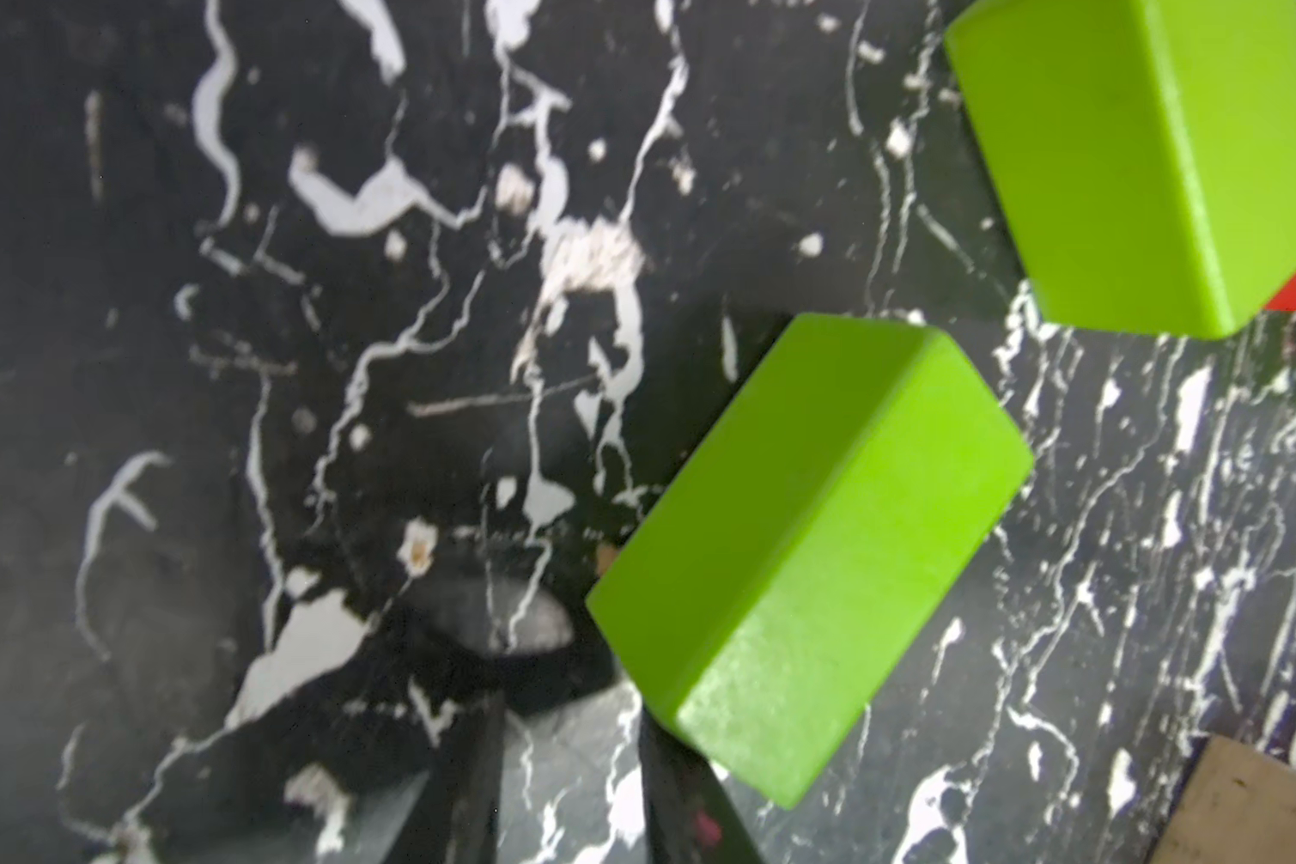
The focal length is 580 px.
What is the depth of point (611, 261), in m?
0.089
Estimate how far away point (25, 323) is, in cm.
6.9
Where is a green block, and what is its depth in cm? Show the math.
Pixel: (716, 627)
Endpoints: (670, 729), (953, 344)
Span in pixels = sqrt((953 - 670)^2 + (729 - 344)^2) = 478 px
Physical span ≈ 5.9 cm
Depth = focal length * physical span / span in pixels = 580 * 5.9 / 478 = 7.2 cm
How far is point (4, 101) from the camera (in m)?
0.065
